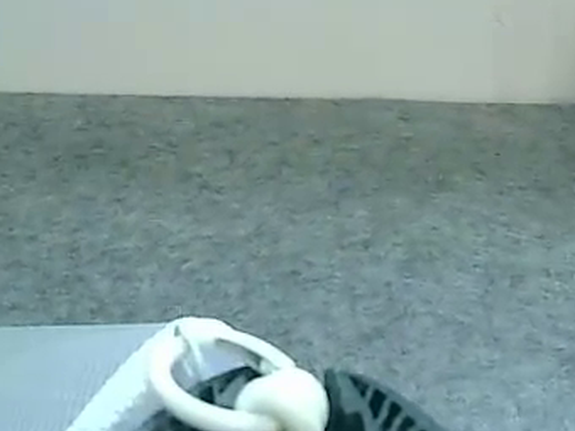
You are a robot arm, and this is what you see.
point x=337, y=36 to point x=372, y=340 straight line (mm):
233
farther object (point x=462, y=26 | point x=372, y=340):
point x=462, y=26
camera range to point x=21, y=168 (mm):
422
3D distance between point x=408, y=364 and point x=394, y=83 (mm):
246
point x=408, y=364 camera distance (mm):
325
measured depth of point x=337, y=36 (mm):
493
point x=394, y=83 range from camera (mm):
516
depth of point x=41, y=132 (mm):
454
